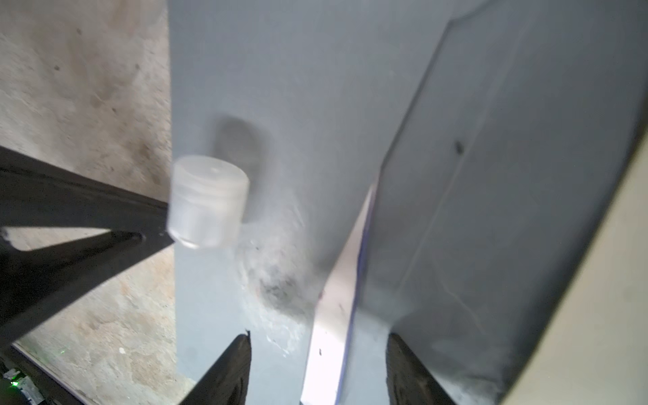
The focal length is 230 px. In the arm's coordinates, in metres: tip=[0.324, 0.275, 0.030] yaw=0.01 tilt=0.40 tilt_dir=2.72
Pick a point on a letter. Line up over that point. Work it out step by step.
Letter: pixel (336, 315)
Going straight down, the gripper lands at: (319, 327)
Offset right in the image ≈ 0.008 m
Offset up in the image ≈ 0.008 m
Image right, in the arm's axes = (cos(yaw), sin(yaw)) = (cos(0.01), sin(0.01)) = (1.000, 0.010)
Image up, in the arm's axes = (-sin(yaw), cos(yaw)) = (-0.010, 1.000)
Move = offset right × image right + offset up × image up = 0.008 × (1.000, 0.010) + 0.008 × (-0.010, 1.000) = (0.008, 0.008) m
Goal = tip + move = (0.324, 0.275) + (0.008, 0.008) = (0.332, 0.283) m
Distance to move = √(0.008² + 0.008²) = 0.011 m
Lined up before the move (within 0.02 m)? 0.011 < 0.02, so yes
